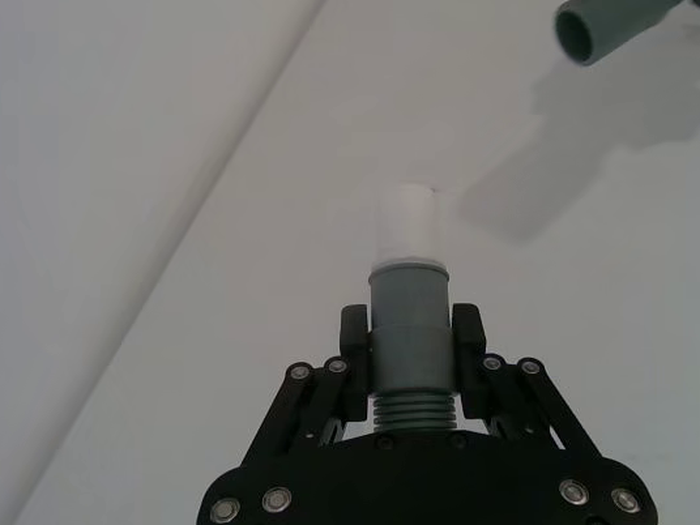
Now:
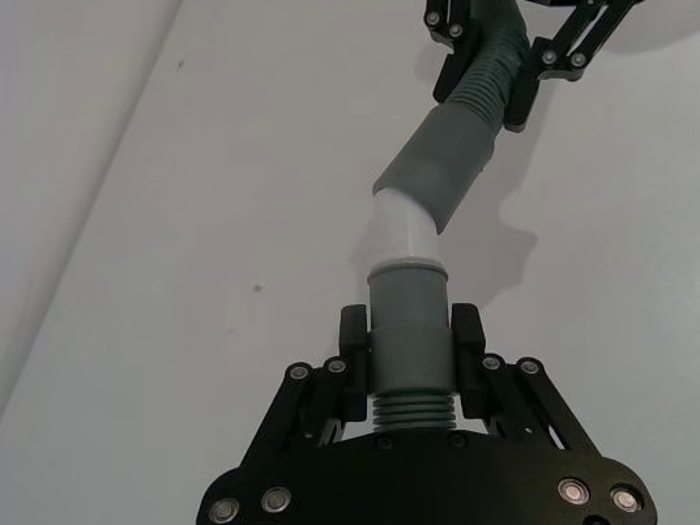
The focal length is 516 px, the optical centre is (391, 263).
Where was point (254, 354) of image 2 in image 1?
[448, 241]
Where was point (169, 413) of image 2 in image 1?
[353, 273]
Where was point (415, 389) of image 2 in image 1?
moved
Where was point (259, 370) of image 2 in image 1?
[451, 258]
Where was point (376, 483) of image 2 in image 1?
on the gripper
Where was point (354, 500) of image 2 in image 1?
on the gripper
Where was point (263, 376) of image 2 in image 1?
[454, 266]
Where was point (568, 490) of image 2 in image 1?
on the gripper
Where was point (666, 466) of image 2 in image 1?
out of view
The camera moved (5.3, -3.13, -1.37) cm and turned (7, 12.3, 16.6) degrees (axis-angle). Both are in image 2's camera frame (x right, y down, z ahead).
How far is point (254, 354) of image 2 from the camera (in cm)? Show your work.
In image 1: (448, 241)
Lens distortion: small
With the camera's turn undone = (448, 241) rotated by (-7, -12.3, -16.6) degrees = (339, 304)
Parallax in x = 339 - 254 = 85 px
Pixels from centre = 339 - 391 = -52 px
Depth = (focal length · move right - pixels from centre · move ahead) / parallax = (516 · 5.3 - (-52) · (-1.37)) / 85 = (2734.8 - 71.24) / 85 = 2663.56 / 85 = 31.3 cm
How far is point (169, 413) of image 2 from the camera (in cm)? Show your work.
In image 1: (353, 273)
Lens distortion: small
With the camera's turn undone = (353, 273) rotated by (-7, -12.3, -16.6) degrees = (253, 365)
Parallax in x = 253 - 169 = 84 px
Pixels from centre = 253 - 391 = -138 px
Depth = (focal length · move right - pixels from centre · move ahead) / parallax = (516 · 5.3 - (-138) · (-1.37)) / 84 = (2734.8 - 189.06) / 84 = 2545.74 / 84 = 30.3 cm
